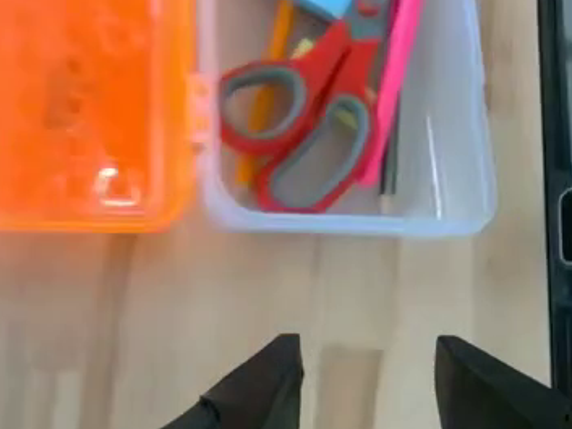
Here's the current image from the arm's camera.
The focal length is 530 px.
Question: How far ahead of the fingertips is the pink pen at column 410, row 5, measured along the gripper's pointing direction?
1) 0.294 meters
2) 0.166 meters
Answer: 2

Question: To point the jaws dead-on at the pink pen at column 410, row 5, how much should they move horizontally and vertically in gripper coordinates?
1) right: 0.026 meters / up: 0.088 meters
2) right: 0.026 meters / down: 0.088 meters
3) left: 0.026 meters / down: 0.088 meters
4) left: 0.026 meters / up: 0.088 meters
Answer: 1

